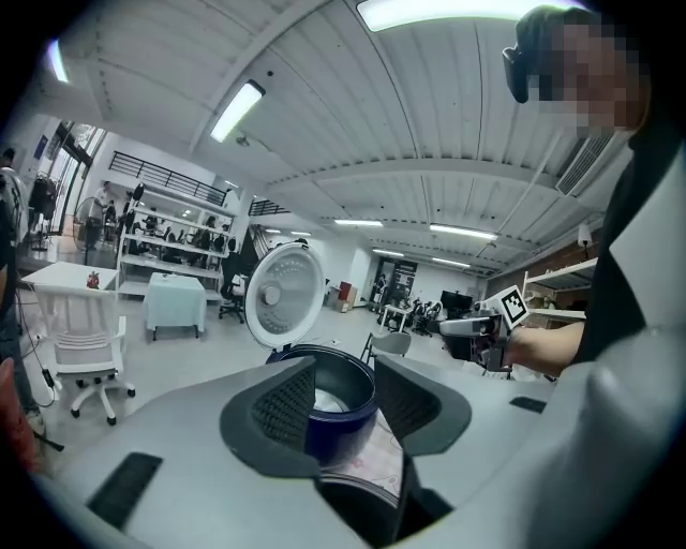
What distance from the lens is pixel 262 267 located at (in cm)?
30.1

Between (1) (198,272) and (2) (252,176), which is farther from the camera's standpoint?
(2) (252,176)

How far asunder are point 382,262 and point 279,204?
344.7 centimetres

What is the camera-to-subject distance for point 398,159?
72.50 inches

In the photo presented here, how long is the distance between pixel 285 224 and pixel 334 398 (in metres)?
4.83

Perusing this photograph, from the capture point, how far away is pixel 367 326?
13.670ft

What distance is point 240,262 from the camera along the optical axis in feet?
8.90

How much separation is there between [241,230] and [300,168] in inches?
69.54

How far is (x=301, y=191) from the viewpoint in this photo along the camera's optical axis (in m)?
3.31

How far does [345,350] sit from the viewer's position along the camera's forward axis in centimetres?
261.2

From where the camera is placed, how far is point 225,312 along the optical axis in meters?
2.41

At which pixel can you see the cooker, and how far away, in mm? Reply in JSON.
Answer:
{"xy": [337, 419], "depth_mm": 219}

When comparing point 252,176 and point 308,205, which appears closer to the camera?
point 252,176

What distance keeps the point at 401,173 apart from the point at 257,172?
286.0 centimetres

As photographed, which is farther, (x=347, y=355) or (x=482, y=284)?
(x=482, y=284)

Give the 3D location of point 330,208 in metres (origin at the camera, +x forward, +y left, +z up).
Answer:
(3.913, 0.277, 1.766)

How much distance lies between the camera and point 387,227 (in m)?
3.96

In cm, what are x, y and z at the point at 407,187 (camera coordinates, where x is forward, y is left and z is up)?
(239.7, -110.9, 152.7)
